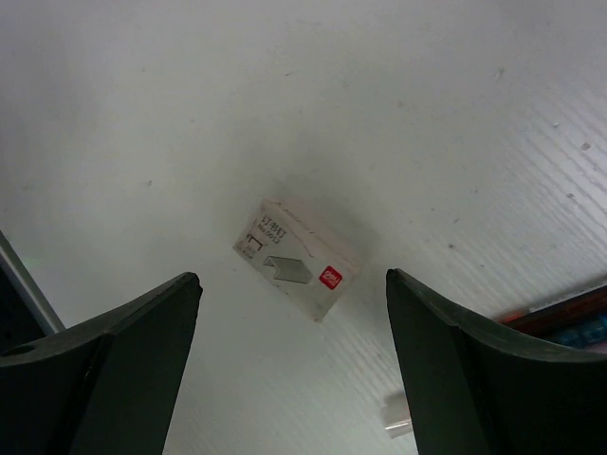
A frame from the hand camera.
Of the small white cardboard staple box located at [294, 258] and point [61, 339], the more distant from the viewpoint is the small white cardboard staple box located at [294, 258].
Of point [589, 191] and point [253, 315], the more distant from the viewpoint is point [253, 315].
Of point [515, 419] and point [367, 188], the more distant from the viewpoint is point [367, 188].
